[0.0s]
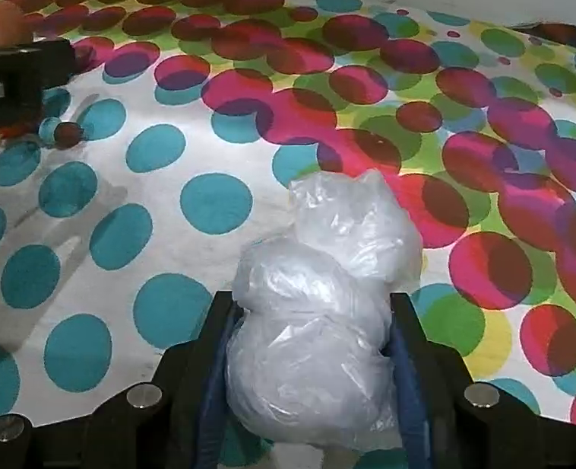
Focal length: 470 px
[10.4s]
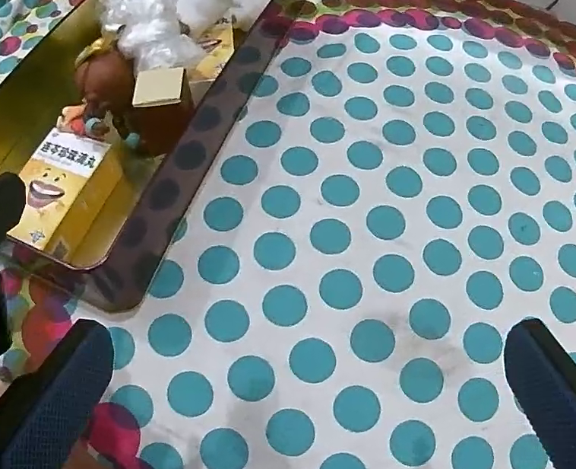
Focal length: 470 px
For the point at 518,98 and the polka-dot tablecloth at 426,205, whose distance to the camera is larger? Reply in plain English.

The point at 518,98 is more distant.

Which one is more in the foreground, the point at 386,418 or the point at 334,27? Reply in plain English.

Should be the point at 386,418.

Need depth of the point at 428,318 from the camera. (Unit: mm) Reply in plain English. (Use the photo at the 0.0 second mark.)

Around 129 millimeters.

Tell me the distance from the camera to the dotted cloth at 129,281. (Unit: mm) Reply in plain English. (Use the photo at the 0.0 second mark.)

That's 139 millimeters.

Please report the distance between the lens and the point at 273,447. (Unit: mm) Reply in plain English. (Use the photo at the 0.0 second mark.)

The camera is 111 millimeters from the point at 273,447.

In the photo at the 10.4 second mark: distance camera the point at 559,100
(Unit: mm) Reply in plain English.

Its depth is about 343 millimeters.

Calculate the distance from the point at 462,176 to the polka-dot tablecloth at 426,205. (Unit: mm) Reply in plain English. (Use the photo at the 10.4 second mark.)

roughly 39 millimeters

